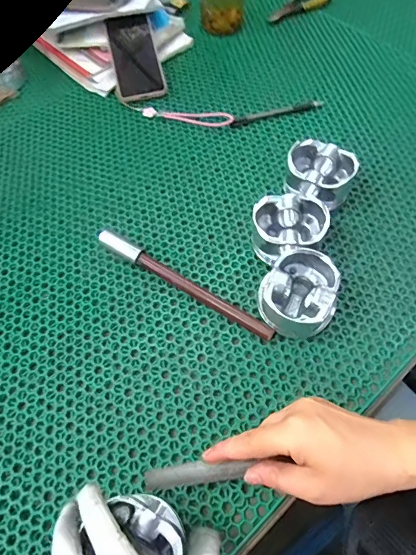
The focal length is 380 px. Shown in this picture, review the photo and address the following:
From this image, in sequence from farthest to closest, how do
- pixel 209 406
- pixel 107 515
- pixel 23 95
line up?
1. pixel 23 95
2. pixel 209 406
3. pixel 107 515

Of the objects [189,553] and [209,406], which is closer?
[189,553]

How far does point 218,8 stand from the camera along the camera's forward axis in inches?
27.80

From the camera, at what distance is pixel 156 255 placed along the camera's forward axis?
0.487 m

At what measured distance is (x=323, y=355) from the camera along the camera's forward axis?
1.370 feet

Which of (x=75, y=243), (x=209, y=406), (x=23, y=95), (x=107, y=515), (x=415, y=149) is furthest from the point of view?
(x=23, y=95)

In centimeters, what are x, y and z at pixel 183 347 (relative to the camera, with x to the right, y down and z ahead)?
(-2.7, 7.7, 42.8)

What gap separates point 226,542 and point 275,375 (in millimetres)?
158

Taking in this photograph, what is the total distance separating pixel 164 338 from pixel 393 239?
31.0 cm

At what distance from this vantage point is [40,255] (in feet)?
1.629

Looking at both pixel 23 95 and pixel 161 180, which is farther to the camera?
pixel 23 95

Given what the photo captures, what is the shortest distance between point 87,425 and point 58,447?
0.034m

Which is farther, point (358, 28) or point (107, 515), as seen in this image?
point (358, 28)

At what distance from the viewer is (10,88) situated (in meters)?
0.658

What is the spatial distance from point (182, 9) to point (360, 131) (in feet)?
1.464

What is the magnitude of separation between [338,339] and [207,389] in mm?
156

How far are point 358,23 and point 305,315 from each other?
1.955ft

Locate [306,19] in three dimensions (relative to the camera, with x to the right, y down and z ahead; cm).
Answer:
(18.1, -47.4, 70.8)

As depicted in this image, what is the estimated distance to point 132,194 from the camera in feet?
1.766

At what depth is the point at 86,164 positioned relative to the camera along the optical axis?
0.574 metres

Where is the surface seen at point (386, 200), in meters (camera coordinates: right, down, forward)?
(0.239, -0.103, 0.514)

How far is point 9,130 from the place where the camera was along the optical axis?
0.614m

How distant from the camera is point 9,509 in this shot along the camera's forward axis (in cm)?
35.8
